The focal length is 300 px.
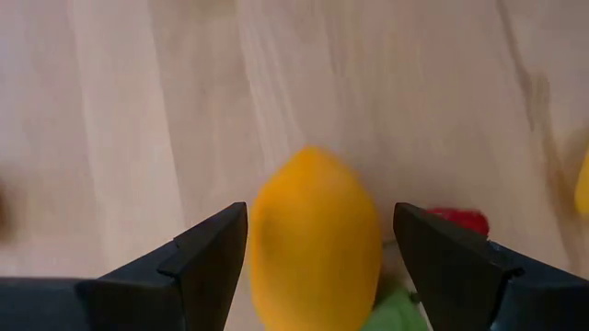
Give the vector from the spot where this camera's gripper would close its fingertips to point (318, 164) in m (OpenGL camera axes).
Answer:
(-0.001, 0.021, -0.013)

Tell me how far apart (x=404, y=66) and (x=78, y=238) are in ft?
0.634

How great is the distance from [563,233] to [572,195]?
2.0 cm

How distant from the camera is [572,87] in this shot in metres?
0.148

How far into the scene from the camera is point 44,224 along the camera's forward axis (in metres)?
0.157

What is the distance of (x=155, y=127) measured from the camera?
0.518ft

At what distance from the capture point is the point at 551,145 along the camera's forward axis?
147 mm

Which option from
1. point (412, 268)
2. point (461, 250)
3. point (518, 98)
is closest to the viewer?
point (461, 250)

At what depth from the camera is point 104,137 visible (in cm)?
15.9

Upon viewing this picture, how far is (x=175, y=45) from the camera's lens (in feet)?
0.526

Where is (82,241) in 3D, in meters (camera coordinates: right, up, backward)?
(-0.113, -0.038, -0.156)

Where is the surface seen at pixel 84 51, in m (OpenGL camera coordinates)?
(-0.117, 0.065, -0.163)

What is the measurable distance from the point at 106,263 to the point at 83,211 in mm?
31

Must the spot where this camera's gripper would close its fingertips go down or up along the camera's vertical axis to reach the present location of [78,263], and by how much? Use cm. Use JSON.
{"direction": "down", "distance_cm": 3.1}

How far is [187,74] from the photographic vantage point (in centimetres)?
15.9

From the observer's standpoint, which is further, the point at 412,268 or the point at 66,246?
the point at 66,246

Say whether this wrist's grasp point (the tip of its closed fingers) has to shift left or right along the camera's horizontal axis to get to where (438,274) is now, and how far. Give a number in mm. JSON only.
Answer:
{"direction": "right", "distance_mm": 29}

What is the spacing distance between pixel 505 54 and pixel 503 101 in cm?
2.5

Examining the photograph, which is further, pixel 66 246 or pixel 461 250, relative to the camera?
pixel 66 246

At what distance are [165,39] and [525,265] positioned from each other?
18.0 cm

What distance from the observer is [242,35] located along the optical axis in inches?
6.24

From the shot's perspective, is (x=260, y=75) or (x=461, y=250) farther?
(x=260, y=75)

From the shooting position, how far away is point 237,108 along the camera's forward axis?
156 mm

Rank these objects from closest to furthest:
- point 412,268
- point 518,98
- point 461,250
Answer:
point 461,250 < point 412,268 < point 518,98

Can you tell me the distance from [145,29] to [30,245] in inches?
5.17

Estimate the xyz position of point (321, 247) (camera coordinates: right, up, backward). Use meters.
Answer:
(0.009, -0.028, -0.107)

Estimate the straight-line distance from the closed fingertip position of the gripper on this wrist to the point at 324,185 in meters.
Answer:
0.014
